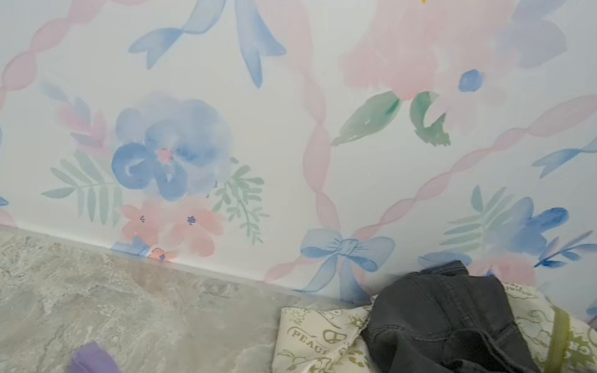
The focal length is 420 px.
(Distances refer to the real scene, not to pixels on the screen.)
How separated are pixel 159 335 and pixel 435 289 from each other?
39.5 cm

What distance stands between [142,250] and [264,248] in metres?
0.177

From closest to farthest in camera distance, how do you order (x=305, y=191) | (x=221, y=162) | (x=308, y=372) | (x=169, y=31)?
1. (x=169, y=31)
2. (x=308, y=372)
3. (x=221, y=162)
4. (x=305, y=191)

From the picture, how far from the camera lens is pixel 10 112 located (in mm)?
412

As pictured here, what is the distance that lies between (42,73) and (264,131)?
0.887 feet

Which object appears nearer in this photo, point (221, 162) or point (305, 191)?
point (221, 162)

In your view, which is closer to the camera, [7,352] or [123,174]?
[7,352]

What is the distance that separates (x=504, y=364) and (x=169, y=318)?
0.379 meters

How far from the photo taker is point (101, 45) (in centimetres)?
41.6

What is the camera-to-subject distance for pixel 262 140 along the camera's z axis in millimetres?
534

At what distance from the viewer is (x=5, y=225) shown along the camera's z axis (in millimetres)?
466

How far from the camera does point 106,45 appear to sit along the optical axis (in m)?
0.418

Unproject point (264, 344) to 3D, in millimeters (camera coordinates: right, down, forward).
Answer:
(-46, 183, 523)

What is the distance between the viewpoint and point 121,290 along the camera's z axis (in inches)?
18.45

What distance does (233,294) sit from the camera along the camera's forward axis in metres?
0.566

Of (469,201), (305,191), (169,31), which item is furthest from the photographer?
(469,201)

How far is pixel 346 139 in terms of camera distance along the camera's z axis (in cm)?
57.1

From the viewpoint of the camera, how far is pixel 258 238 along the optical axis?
1.991 feet

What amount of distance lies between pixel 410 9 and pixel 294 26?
0.129 m

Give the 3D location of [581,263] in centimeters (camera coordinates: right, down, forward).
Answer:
(42.3, 11.5, 81.2)

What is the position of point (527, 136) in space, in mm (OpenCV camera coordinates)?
(282, -61, 652)

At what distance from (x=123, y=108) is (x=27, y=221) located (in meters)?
0.201
